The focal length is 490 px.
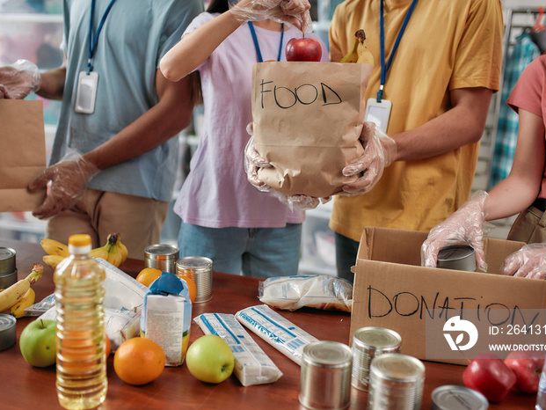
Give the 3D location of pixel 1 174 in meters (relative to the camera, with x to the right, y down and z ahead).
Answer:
(-0.77, -0.09, 1.42)

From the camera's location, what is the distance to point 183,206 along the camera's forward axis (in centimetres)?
164

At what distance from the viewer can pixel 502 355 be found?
88 cm

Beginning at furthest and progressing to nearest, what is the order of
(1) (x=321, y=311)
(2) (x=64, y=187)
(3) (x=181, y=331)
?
1. (2) (x=64, y=187)
2. (1) (x=321, y=311)
3. (3) (x=181, y=331)

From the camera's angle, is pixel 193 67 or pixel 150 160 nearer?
pixel 193 67

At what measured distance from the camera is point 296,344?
95 cm

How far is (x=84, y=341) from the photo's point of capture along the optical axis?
751mm

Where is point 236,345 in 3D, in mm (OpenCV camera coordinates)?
(-67, 262, 925)

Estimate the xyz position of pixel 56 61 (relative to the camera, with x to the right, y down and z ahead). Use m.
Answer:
(-1.41, -0.94, 3.26)

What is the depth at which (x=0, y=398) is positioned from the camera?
0.81m

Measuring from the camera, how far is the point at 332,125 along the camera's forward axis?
1.04 meters

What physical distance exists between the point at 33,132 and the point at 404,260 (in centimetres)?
107

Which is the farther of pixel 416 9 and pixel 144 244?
pixel 144 244

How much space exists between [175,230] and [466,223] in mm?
2361

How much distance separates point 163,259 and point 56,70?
121cm

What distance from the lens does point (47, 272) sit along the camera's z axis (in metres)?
1.36

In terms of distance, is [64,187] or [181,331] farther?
[64,187]

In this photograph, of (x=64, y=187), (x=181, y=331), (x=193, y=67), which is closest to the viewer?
(x=181, y=331)

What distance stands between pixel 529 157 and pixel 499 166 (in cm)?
119

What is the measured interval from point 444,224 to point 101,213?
4.24 feet

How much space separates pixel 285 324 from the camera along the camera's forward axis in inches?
40.9

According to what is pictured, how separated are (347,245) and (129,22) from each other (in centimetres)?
109

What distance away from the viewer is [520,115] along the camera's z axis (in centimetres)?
133
